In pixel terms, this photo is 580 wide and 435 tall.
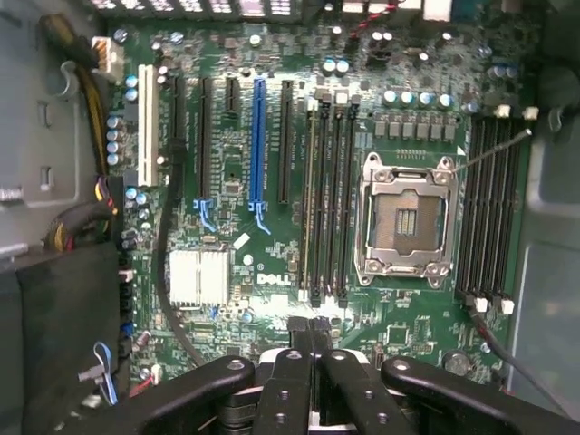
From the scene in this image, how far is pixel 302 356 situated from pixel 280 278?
17.4 cm

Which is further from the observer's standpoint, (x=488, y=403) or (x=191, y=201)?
(x=191, y=201)

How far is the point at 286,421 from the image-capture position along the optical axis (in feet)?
0.241

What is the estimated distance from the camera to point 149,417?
0.076 meters

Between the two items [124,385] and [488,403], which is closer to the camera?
[488,403]

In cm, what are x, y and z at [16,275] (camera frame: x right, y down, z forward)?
(-12.9, 2.6, 16.7)

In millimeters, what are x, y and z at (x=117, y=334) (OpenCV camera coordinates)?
(-127, 84, 262)

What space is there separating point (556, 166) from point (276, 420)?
276 mm

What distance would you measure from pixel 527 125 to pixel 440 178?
0.078 m

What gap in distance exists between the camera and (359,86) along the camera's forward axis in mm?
268

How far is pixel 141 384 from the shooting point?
0.967 ft

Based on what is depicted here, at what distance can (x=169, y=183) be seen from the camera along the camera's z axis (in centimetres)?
25.8

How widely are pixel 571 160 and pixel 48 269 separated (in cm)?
33.1

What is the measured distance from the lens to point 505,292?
0.285 metres

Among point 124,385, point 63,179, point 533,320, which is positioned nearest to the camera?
point 63,179

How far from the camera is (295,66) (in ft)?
0.876

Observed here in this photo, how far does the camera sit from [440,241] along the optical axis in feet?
0.908

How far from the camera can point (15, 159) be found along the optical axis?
0.193m

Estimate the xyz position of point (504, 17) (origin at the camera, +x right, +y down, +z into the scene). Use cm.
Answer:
(15.2, -14.4, 24.9)

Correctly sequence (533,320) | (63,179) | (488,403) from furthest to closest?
1. (533,320)
2. (63,179)
3. (488,403)

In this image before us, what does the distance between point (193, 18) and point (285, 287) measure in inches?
8.47

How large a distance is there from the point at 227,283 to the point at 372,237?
118 mm

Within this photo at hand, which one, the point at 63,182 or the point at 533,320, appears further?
the point at 533,320
